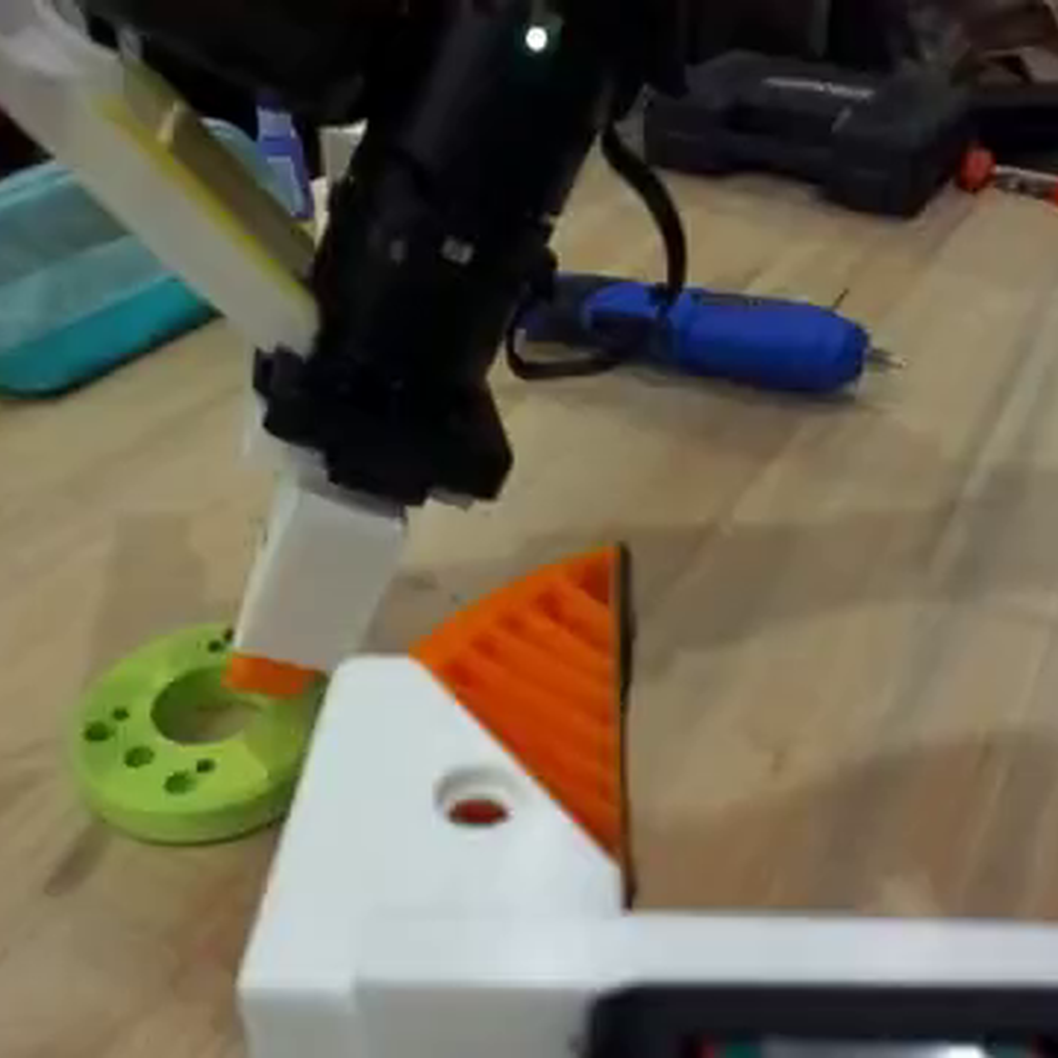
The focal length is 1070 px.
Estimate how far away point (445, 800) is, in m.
0.15
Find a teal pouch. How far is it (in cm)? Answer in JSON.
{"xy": [36, 289], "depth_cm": 54.7}
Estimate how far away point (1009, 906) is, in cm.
33.0
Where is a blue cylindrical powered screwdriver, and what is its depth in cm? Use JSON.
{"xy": [774, 342], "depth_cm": 56.1}
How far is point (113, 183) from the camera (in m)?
0.24
